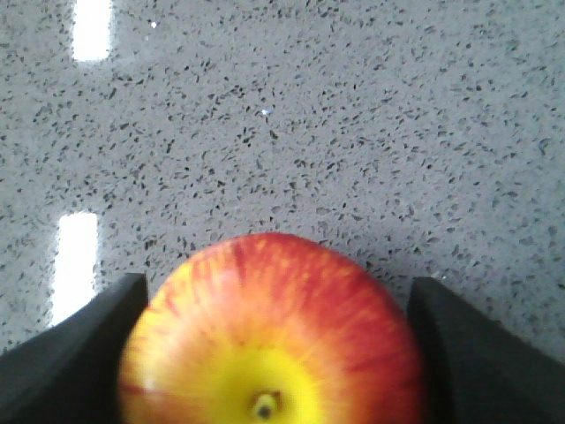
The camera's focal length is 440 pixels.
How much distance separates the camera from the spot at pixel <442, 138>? around 16.0 cm
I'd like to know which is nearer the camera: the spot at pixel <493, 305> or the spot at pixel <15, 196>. the spot at pixel <493, 305>
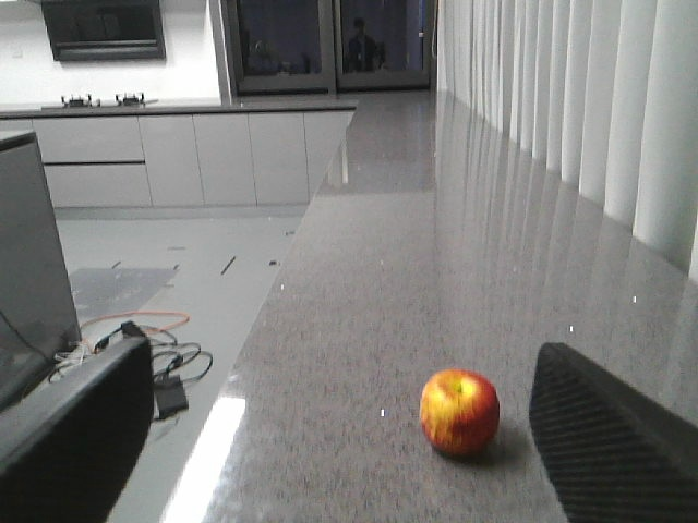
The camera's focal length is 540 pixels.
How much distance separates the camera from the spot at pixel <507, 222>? around 112.5 cm
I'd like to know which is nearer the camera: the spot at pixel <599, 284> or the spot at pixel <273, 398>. the spot at pixel <273, 398>
